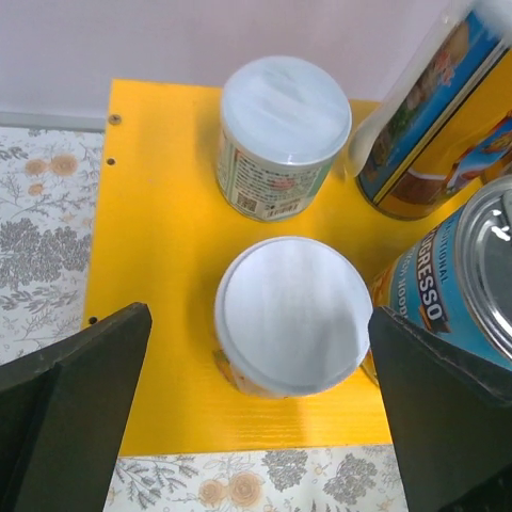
Measuring the gap starting at the small can @ 502,282 and ending at the gripper, which direction would the ruler point, from the camera's view, left or right? Format: JSON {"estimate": "left"}
Is the gripper's horizontal pixel coordinate larger or smaller than the small can @ 502,282's, when x is measured from the left edge of the camera image? Format: JSON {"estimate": "smaller"}
